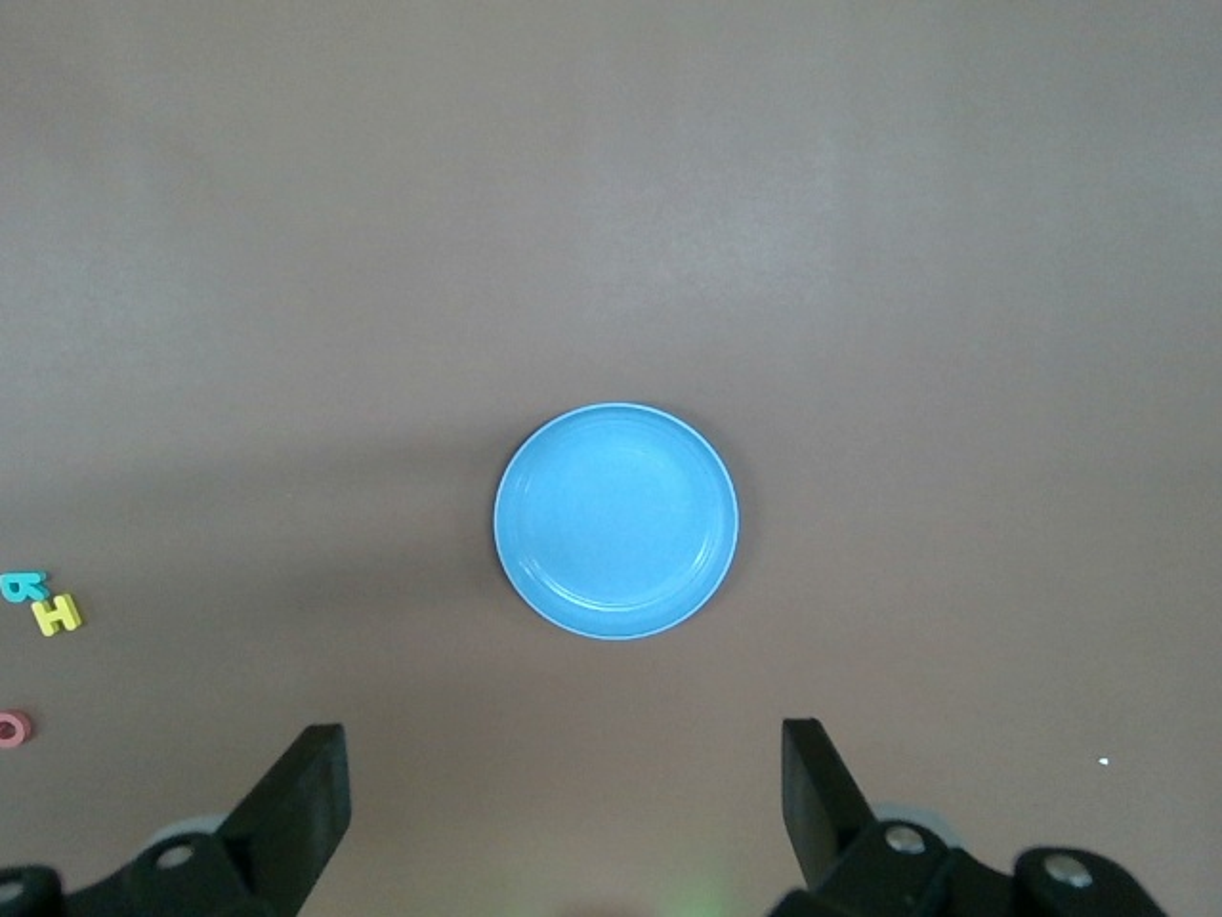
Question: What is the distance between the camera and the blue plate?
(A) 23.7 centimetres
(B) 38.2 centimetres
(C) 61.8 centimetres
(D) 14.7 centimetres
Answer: (C) 61.8 centimetres

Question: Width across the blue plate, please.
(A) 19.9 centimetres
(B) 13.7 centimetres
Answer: (A) 19.9 centimetres

